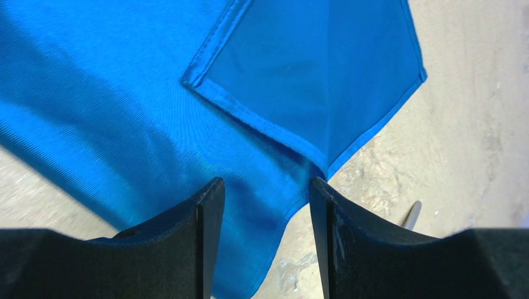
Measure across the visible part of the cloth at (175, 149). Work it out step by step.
Real span ≈ 20.4 cm
Edges: (7, 149), (358, 149)
Apparent span = 358 - 7 = 351 px
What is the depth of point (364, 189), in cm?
23.0
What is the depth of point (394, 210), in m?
0.258
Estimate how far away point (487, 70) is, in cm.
28.8
